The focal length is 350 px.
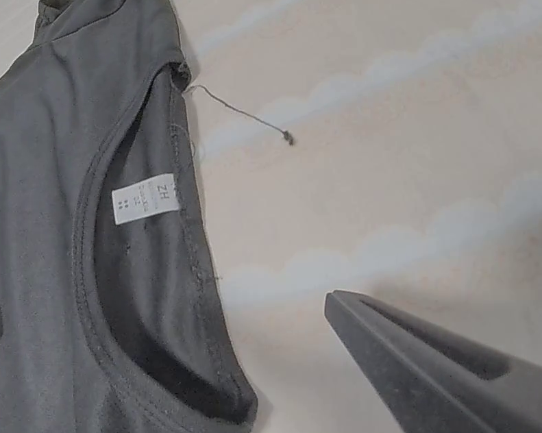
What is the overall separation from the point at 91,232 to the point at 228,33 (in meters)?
0.146

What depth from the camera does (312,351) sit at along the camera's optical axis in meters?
0.134

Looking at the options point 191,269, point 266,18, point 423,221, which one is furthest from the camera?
point 266,18

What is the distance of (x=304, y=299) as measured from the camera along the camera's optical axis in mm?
142

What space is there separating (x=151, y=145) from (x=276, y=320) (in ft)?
0.361

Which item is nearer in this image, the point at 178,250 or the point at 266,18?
the point at 178,250

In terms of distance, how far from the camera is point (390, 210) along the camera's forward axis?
0.143 meters

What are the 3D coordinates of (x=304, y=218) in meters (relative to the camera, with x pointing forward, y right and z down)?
(0.153, 0.014, 0.001)

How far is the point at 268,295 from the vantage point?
5.75 inches

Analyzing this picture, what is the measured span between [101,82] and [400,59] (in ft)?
0.622

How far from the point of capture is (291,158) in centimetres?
16.3

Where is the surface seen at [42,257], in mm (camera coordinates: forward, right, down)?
(180, -128, 30)

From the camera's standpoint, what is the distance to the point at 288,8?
195 mm

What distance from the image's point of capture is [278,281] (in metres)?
0.147

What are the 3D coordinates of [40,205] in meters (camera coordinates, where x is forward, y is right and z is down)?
(0.196, -0.144, -0.001)

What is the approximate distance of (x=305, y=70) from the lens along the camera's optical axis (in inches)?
6.95

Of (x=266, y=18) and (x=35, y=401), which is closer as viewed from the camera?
(x=35, y=401)

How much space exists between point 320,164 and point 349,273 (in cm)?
4.8

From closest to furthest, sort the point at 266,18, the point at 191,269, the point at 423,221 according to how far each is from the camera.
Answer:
the point at 423,221
the point at 191,269
the point at 266,18

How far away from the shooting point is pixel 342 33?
0.177 metres

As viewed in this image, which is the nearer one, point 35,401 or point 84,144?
point 35,401

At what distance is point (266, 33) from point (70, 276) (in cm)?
17.6
